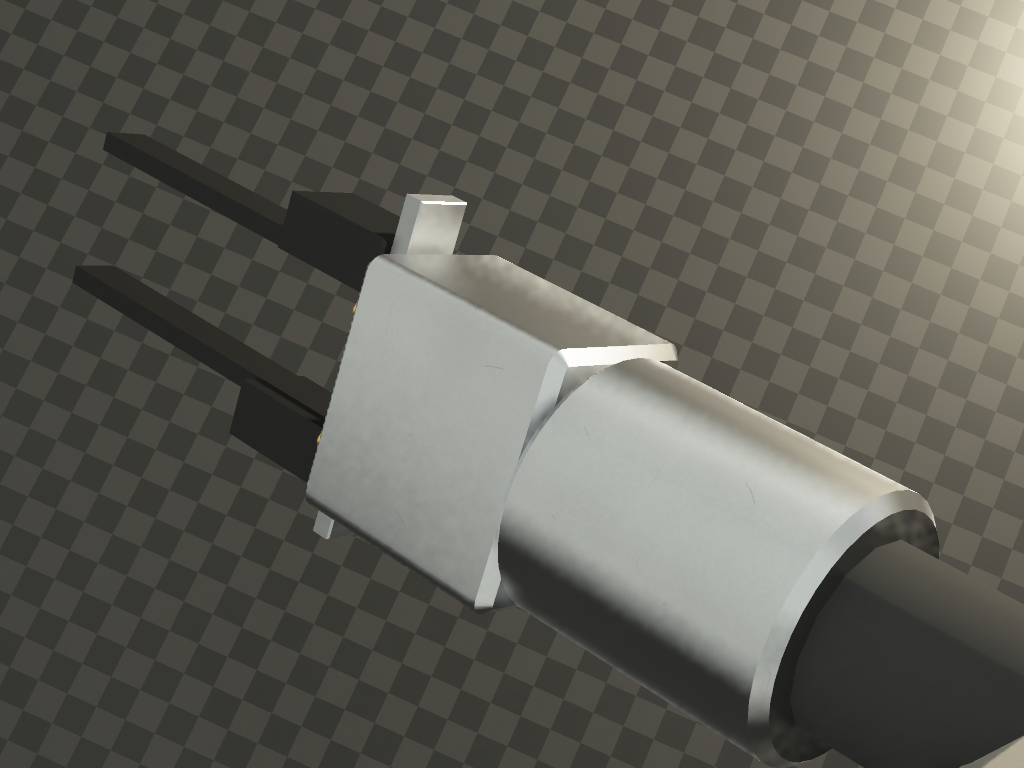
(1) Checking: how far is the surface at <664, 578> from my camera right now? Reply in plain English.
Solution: Somewhere near 0.403 meters.
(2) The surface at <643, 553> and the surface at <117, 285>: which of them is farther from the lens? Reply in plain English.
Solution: The surface at <117, 285> is the more distant one.
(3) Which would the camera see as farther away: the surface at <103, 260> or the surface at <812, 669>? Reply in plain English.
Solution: The surface at <103, 260> is the farther one.
